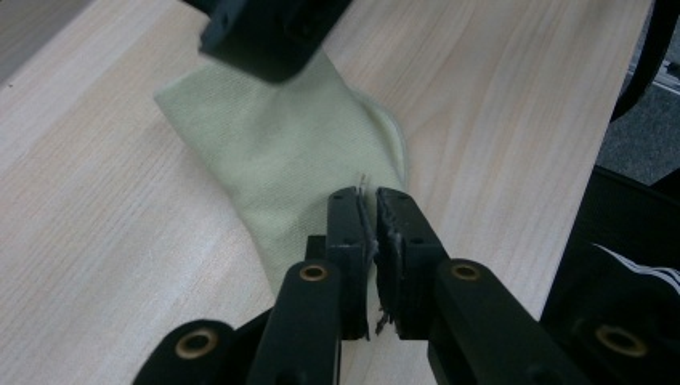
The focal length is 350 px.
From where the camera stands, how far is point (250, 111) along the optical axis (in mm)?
104

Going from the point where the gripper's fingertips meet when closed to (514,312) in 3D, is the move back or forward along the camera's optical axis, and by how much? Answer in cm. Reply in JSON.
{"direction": "back", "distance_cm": 5.7}

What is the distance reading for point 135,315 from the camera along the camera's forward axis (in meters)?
0.11

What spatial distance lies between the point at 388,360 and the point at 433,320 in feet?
0.17

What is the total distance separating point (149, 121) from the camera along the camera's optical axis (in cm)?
13.6

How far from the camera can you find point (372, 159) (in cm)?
11.6

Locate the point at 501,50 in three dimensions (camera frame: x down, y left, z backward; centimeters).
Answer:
(-6.4, -7.3, -15.6)

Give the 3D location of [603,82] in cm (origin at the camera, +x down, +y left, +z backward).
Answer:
(-4.9, -11.7, -15.3)

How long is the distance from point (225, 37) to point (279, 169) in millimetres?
40

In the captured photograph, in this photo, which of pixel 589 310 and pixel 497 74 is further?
pixel 589 310

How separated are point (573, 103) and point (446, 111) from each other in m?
0.06

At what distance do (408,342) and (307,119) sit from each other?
0.08 meters

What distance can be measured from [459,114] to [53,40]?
0.17 metres

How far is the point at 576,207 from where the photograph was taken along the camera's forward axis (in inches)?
5.27

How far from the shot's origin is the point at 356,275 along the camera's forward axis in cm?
7.1

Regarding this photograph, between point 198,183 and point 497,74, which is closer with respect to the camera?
point 198,183

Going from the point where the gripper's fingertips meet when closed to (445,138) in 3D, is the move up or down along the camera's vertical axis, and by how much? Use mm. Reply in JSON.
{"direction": "up", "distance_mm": 29}

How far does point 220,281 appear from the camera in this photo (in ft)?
0.39

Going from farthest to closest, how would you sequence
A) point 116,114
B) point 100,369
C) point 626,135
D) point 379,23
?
point 626,135 > point 379,23 > point 116,114 > point 100,369

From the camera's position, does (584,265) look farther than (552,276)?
Yes

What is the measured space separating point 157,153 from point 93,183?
0.03 metres

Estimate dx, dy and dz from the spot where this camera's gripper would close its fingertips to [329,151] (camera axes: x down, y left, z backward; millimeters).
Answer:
(-21, 13, -1)

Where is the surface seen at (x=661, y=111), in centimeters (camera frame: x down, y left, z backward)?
(-20.2, -79.8, -85.9)

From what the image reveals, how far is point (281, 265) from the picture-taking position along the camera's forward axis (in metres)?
0.10

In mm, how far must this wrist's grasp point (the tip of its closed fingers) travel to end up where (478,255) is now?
45

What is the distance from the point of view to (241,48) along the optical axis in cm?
9.0

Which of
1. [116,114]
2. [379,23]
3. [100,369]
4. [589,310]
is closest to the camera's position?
[100,369]
